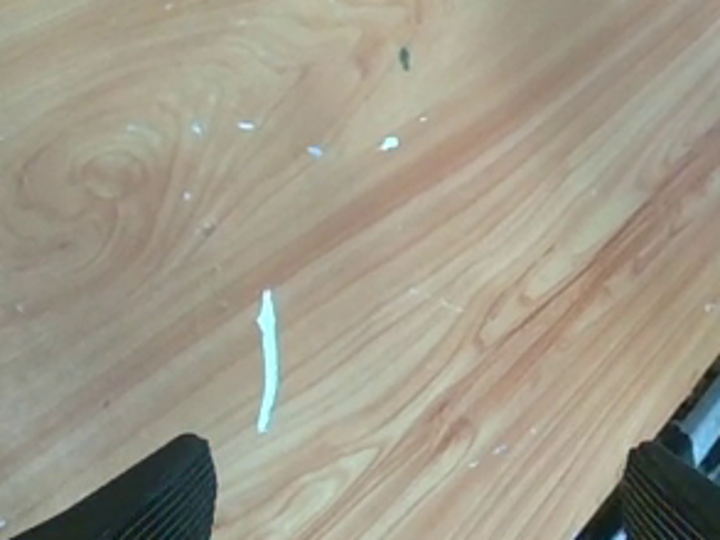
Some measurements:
Which is closer to the camera if you compare the surface at (43,317) and the surface at (357,391)? Tell me briefly. The surface at (43,317).
Tell me the distance between the camera and the surface at (566,266). Give it in millimetres. Answer in a sentence. I'd say 336 millimeters.
Which one's nearer, the surface at (517,418) or the surface at (40,1)? Answer in a sentence. Pretty sure it's the surface at (40,1).
Tell me the distance between the camera and the surface at (84,62). Give it in millimetres. Answer in a sentence. Its depth is about 233 millimeters.
Where along the depth axis is the surface at (202,416), counting from the camera (millimetres)? Tell me briefly. About 244 millimeters from the camera.
Not the pixel distance, the real one: how far is the surface at (566,266) from the surface at (43,317) (millimetres)? Tell me briefly. approx 174 millimeters
